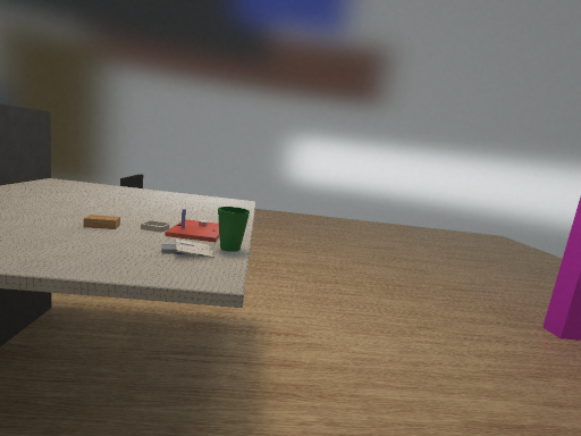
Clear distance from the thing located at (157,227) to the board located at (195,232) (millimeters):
17
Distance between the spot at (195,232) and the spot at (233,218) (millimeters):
193
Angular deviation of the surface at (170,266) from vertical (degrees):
90
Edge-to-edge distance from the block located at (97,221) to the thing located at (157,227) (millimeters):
63
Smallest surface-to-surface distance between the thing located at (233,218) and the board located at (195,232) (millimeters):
38
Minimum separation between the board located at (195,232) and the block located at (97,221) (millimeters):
147
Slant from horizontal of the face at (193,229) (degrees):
3
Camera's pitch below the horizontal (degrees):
11
